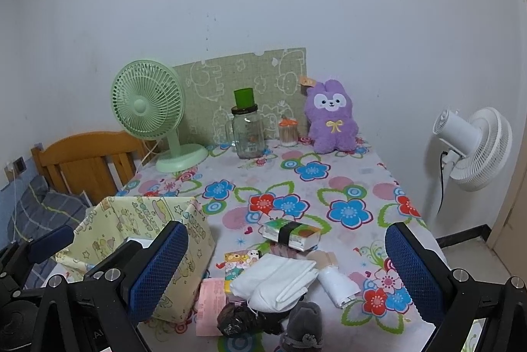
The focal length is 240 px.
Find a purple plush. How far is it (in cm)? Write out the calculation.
Pixel: (334, 129)
Opposite edges: (309, 120), (351, 113)
Size in pixels = sqrt((351 - 309)^2 + (120 - 113)^2) = 43 px
Real size: about 12.1 cm
Distance = focal length * real size / size in pixels = 240 * 12.1 / 43 = 67.5 cm
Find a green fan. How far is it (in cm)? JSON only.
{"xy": [148, 101], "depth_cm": 49.5}
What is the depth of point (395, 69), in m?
0.682
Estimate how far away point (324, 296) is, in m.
0.258
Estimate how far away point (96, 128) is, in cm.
75.4
